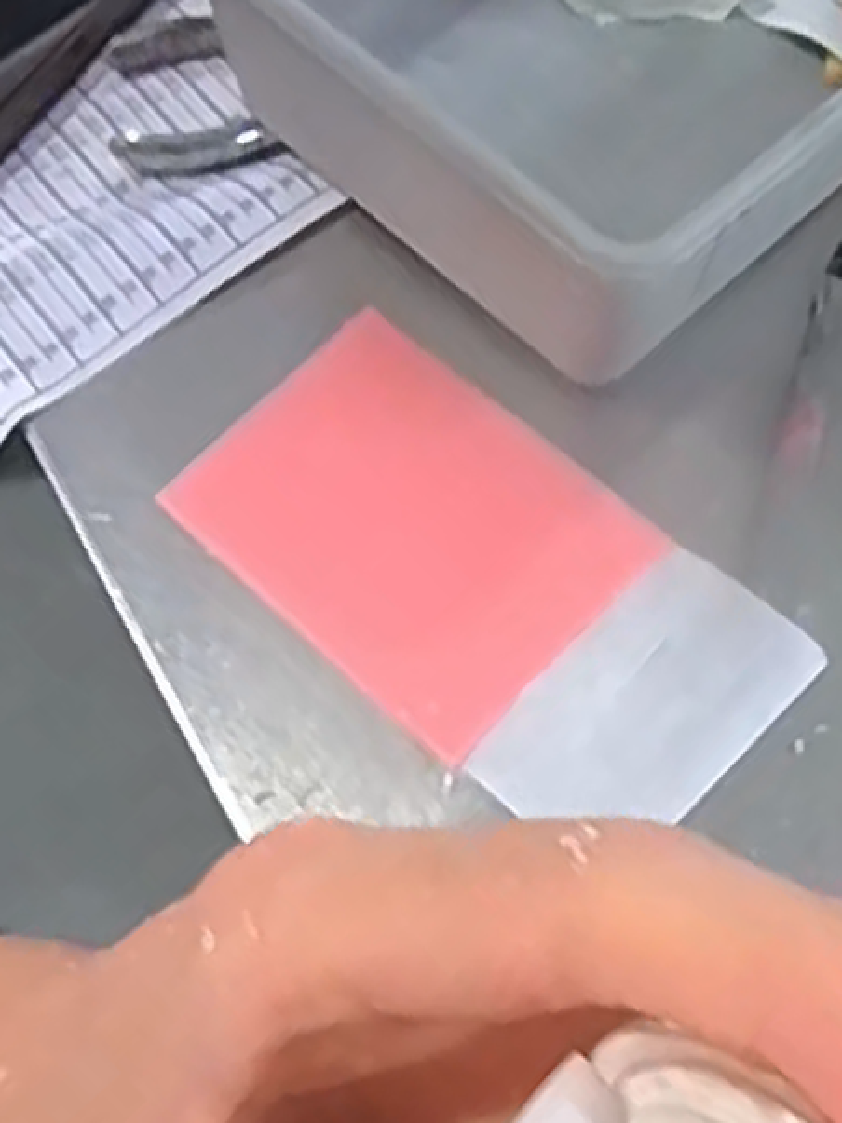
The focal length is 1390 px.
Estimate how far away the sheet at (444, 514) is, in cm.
33.0
